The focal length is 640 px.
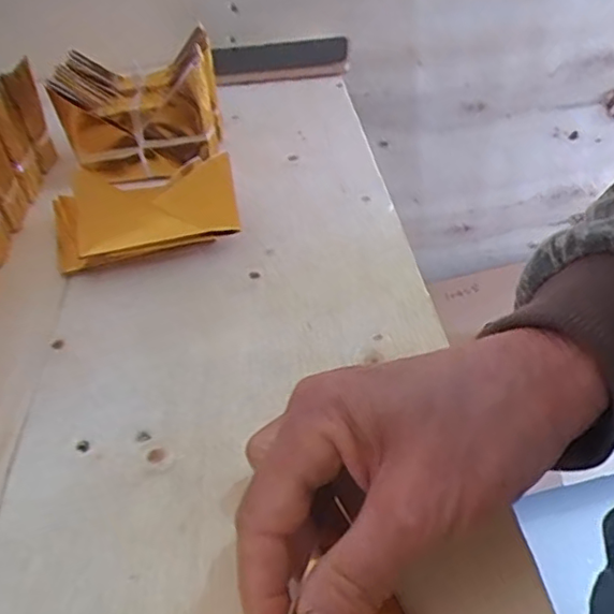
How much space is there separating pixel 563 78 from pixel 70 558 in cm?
70.9

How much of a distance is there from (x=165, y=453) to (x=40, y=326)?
0.123 m

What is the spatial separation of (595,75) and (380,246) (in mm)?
504

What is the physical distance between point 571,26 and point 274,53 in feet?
1.049

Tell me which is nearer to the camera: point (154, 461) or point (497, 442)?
point (497, 442)

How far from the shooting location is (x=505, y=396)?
0.603 feet

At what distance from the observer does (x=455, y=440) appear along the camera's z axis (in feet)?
0.594

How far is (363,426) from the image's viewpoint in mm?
191

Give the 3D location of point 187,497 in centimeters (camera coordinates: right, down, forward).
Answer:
(-4.8, 7.6, 25.7)

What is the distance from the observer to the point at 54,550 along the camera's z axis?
0.247 m

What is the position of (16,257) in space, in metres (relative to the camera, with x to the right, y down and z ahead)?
(-0.183, -0.031, 0.404)

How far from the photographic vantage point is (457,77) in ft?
2.312

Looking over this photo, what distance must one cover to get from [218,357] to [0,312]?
0.461 feet

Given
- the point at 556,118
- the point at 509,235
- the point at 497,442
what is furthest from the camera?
the point at 509,235

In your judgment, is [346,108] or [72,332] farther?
[346,108]

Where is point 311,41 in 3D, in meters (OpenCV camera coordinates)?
(0.005, -0.264, 0.637)

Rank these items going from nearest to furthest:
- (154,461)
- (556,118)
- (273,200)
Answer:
(154,461), (273,200), (556,118)

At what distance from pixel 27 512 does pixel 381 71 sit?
1.884ft

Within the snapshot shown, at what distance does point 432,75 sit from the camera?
704 millimetres

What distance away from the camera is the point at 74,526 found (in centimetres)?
25.3

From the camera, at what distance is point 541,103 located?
0.747 meters

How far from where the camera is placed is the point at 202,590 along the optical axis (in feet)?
0.746

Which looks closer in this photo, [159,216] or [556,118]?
[159,216]
